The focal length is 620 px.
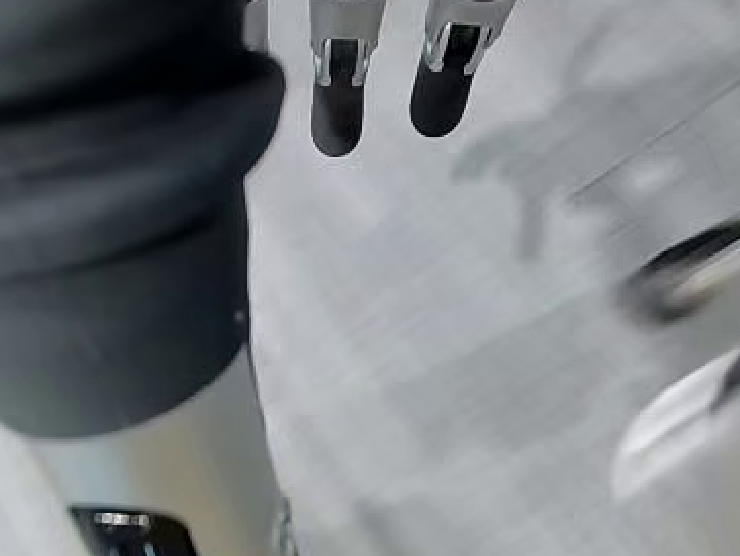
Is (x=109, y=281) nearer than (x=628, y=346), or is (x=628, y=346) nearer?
(x=109, y=281)

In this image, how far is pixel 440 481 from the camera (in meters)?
0.554

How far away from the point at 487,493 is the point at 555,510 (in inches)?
2.06

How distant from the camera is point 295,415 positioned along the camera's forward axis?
1.941ft

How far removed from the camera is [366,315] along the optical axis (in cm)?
56.6

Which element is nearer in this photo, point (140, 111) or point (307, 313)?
point (140, 111)

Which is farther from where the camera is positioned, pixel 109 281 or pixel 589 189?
pixel 589 189

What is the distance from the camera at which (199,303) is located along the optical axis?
0.076 m

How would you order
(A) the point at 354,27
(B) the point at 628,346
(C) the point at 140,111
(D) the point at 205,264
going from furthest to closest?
(B) the point at 628,346 > (A) the point at 354,27 > (D) the point at 205,264 > (C) the point at 140,111

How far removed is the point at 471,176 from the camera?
21.12 inches

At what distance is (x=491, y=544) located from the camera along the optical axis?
54.4cm

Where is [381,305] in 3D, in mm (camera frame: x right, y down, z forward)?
(9, 24, 561)

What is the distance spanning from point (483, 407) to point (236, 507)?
1.548ft

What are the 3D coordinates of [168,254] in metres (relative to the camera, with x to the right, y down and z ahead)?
(-0.022, -0.003, 0.066)

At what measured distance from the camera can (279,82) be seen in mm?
65

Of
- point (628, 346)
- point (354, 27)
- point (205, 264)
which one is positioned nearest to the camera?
point (205, 264)

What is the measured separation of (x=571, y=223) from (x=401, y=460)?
0.817ft

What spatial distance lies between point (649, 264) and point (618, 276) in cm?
2.3

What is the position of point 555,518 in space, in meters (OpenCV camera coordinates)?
(0.146, 0.192, 0.529)

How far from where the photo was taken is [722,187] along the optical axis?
19.18 inches

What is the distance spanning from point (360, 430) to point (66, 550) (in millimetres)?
418

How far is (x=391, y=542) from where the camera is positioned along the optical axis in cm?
56.9

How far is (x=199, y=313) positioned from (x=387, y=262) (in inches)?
19.02
